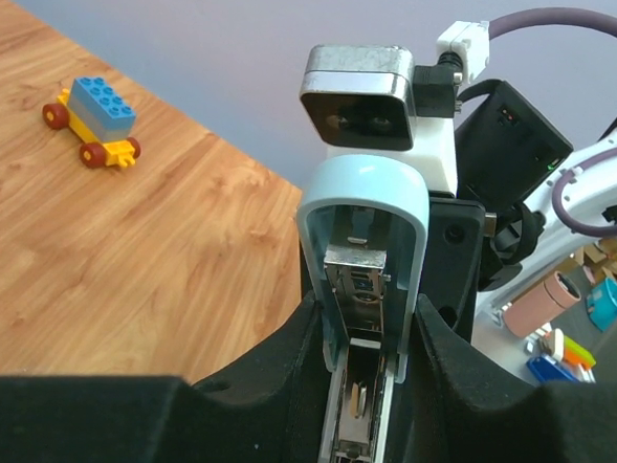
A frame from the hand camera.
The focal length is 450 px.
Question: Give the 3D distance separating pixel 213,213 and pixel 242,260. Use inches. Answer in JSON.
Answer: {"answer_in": 3.1}

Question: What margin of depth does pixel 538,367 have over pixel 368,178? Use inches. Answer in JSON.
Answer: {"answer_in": 25.7}

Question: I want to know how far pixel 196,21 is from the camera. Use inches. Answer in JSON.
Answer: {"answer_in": 27.3}

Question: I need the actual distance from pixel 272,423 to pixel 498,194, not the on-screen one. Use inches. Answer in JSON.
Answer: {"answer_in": 8.4}

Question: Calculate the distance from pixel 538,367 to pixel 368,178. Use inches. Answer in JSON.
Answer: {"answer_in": 31.7}

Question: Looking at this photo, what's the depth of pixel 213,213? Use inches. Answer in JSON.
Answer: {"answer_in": 23.9}

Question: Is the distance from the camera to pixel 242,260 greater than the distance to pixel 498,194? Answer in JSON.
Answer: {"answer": true}

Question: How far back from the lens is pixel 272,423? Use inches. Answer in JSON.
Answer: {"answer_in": 2.4}

